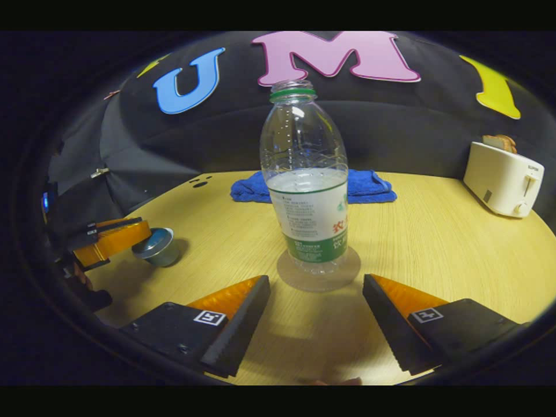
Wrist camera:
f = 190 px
[INFO] more remote of the teacup at column 158, row 247 and the coaster at column 318, row 277: teacup
[INFO] closer to camera (the point at column 237, row 169 vs the point at column 311, row 105): point at column 311, row 105
[INFO] distant one of the point at column 305, row 127, the point at column 181, row 104: point at column 181, row 104
[INFO] point-to-point distance the coaster at column 318, row 277–the teacup at column 158, row 247 (cm): 22.3
[INFO] shallower of the point at column 296, row 116 and the point at column 272, row 175: point at column 296, row 116
